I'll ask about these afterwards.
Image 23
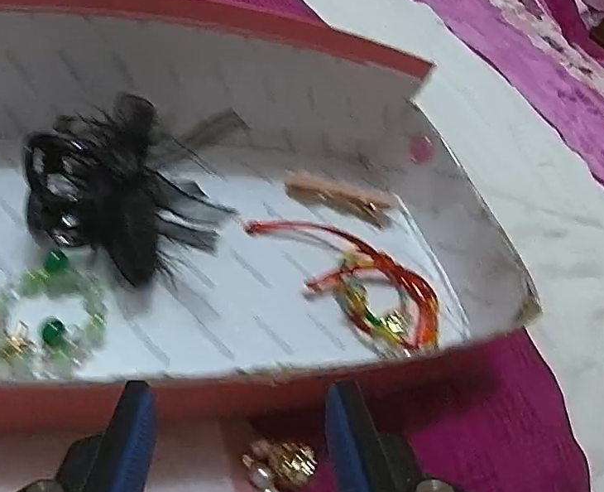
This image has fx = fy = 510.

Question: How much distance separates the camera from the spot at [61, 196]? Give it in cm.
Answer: 17.7 centimetres

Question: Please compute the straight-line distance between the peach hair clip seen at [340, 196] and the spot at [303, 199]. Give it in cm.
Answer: 2.2 centimetres

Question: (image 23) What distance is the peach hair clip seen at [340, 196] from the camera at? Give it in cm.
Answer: 28.3 centimetres

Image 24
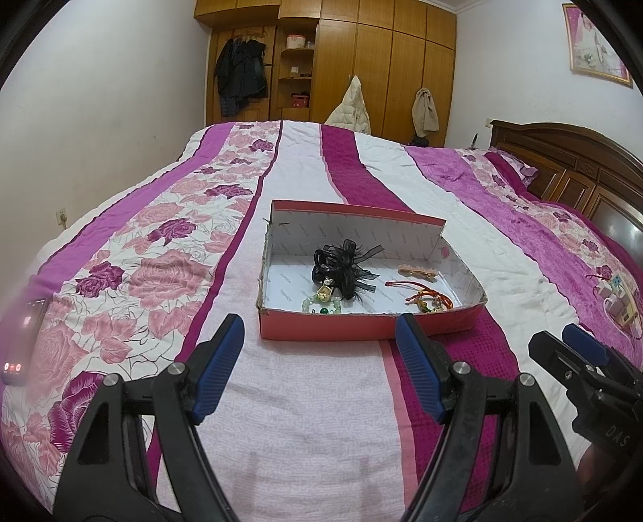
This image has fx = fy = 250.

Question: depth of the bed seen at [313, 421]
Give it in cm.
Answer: 17.1 centimetres

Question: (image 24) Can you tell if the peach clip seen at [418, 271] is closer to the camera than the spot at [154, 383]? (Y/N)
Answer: N

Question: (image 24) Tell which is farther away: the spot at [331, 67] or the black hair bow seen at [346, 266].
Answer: the spot at [331, 67]

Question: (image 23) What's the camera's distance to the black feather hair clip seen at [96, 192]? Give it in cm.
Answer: 18.1 centimetres

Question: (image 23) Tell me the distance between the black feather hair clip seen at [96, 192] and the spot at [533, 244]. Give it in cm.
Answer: 28.8 centimetres

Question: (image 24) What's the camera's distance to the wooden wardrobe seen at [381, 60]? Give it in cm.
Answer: 192.9 centimetres

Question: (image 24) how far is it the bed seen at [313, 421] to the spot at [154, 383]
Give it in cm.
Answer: 15.8 centimetres

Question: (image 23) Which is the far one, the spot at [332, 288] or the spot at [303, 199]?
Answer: the spot at [303, 199]

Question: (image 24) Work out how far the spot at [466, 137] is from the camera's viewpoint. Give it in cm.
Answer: 197.5 centimetres

